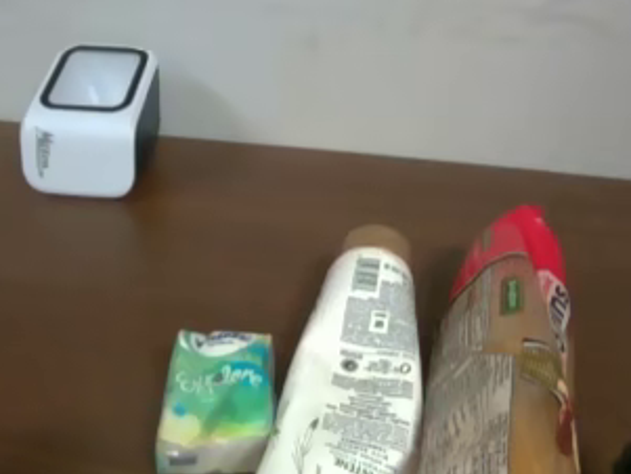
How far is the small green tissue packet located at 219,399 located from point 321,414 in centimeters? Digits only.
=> 4.7
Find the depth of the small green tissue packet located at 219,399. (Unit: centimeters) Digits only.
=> 30.4
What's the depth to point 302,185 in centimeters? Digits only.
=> 57.0
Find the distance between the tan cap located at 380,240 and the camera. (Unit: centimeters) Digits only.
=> 39.4
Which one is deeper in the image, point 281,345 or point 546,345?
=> point 281,345
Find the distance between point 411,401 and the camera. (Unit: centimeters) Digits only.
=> 30.8
